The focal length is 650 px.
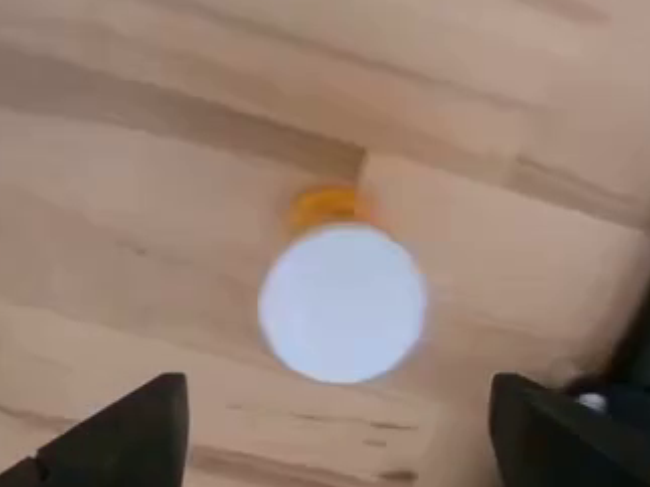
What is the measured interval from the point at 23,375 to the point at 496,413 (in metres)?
0.208

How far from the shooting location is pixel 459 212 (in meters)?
0.241

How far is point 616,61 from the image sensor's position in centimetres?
22.9

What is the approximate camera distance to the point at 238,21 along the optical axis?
0.218 metres

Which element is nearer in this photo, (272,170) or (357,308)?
(357,308)

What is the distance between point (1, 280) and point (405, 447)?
0.173 m

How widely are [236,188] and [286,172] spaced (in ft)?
0.062

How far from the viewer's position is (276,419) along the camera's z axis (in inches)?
10.35

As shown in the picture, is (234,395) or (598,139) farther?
(234,395)

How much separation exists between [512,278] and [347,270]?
0.099 metres

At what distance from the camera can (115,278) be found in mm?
242

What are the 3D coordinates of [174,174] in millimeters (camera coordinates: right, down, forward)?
(-54, -24, 232)

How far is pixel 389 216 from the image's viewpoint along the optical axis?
240 mm

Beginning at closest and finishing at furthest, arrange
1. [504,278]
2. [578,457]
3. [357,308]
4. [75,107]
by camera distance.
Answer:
[578,457]
[357,308]
[75,107]
[504,278]

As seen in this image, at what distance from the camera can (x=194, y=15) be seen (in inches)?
8.53

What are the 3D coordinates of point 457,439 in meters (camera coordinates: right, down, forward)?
(0.055, 0.081, 0.270)

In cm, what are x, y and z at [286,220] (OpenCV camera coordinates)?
(-1.4, -0.8, 23.9)

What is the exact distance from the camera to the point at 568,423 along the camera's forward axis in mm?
86

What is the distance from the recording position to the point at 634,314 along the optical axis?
0.257 m

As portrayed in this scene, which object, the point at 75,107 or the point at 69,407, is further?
the point at 69,407

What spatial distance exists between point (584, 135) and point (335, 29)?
94 mm

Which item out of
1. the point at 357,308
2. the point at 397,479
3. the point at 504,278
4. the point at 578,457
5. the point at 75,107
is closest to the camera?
the point at 578,457

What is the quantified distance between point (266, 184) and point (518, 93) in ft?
0.299
